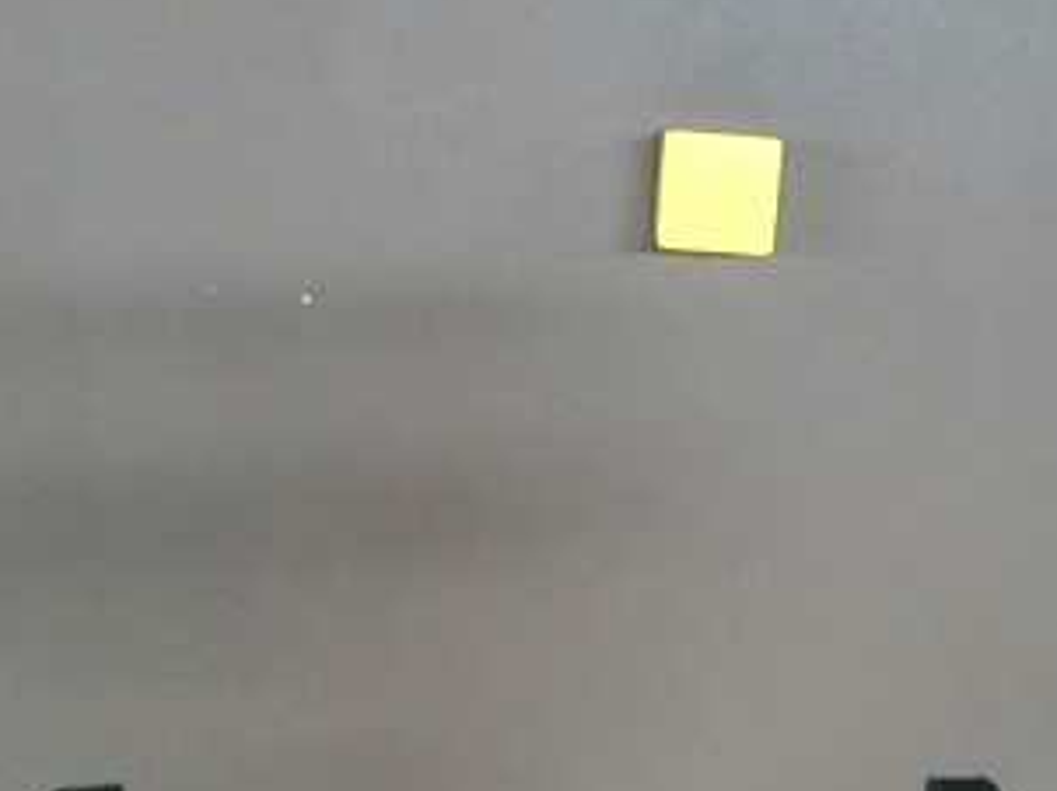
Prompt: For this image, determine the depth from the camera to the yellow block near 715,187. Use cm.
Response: 57.4 centimeters.

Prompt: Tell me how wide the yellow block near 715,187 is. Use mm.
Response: 50 millimeters.

